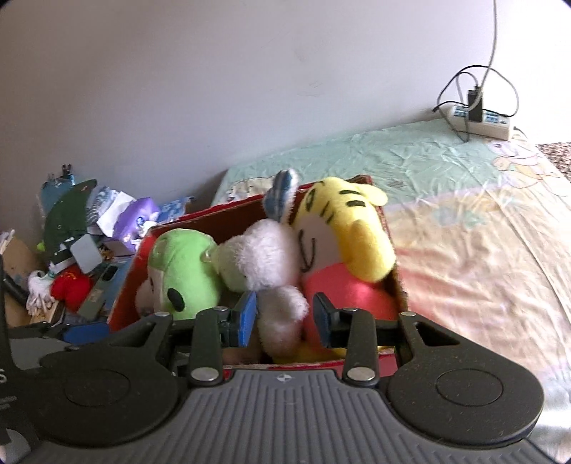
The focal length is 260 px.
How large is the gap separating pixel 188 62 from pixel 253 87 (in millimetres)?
166

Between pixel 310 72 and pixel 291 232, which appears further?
pixel 310 72

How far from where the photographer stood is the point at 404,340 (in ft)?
0.232

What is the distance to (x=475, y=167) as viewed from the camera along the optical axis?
0.385 meters

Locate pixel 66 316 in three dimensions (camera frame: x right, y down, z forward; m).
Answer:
(-0.534, 0.204, 0.457)

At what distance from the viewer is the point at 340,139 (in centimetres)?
59.4

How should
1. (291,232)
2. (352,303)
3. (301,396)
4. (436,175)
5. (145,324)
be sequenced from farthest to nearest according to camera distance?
1. (436,175)
2. (291,232)
3. (352,303)
4. (145,324)
5. (301,396)

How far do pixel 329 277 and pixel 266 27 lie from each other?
52.0 centimetres

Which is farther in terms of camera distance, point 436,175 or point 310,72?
point 310,72

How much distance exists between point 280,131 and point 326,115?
4.52 inches

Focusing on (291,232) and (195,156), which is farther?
(195,156)

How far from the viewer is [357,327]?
0.256 feet

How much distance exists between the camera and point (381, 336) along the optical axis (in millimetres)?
83

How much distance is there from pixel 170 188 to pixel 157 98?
0.269 meters

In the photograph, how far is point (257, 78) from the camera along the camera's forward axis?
0.511 metres

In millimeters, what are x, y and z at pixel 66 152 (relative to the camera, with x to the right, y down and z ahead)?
(-706, -257, 611)

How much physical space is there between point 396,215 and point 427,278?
0.399 ft

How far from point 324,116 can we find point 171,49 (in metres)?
0.392

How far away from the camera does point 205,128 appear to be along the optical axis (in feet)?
1.953

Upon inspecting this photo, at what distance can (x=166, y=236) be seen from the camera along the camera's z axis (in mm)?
217

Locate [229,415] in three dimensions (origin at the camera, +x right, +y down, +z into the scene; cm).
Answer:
(-1.1, 3.7, 4.3)

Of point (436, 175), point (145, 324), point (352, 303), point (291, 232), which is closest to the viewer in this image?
point (145, 324)

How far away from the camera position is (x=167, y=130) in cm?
59.5
